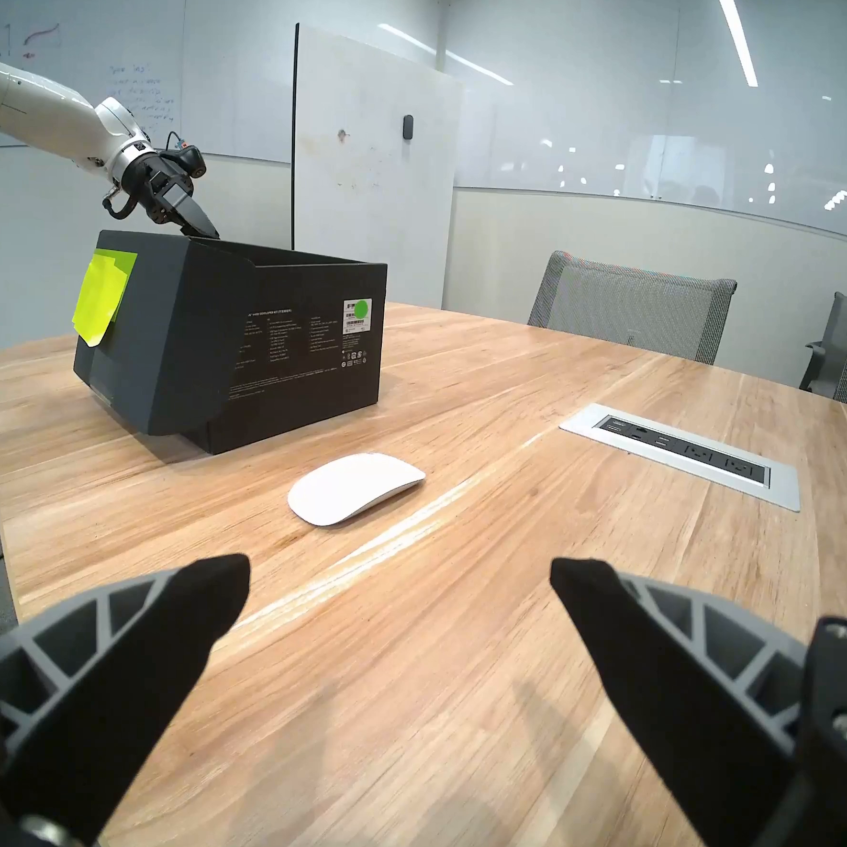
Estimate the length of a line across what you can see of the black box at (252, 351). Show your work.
Actual size ≈ 27.0 cm
Edge pixels: (106, 330), (379, 370)
Size in pixels = √((379 - 106)² + (370 - 330)²) = 276 px
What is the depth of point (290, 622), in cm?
23.7
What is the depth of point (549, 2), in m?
2.181
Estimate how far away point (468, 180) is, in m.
2.809
